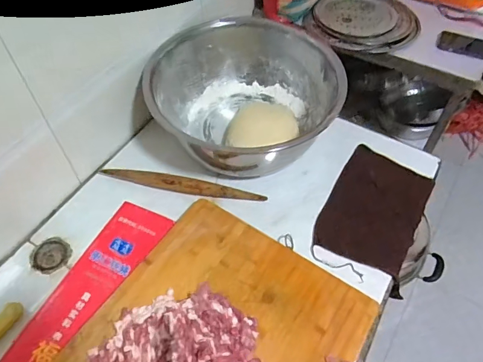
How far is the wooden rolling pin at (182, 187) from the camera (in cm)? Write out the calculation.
Edge pixels: (99, 170), (266, 200)
Physical span: about 33.2 cm
Apparent span = sqrt((266 - 99)^2 + (200 - 170)^2) = 170 px
Focal length: about 410 px
Distance = focal length * physical span / apparent span = 410 * 33.2 / 170 = 80.1 cm
